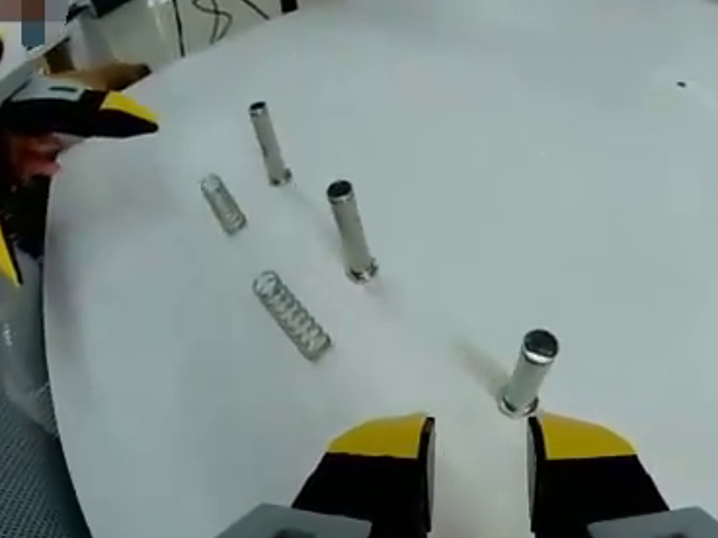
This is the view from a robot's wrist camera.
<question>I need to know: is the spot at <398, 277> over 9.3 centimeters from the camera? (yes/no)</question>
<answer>yes</answer>
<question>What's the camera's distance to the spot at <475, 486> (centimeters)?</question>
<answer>14.2 centimeters</answer>
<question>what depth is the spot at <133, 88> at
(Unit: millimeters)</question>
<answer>466 millimeters</answer>
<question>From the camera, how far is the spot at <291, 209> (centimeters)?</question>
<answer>25.8 centimeters</answer>
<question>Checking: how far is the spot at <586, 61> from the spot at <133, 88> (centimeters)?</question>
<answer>56.0 centimeters</answer>
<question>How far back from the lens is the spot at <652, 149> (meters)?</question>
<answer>0.239 meters</answer>
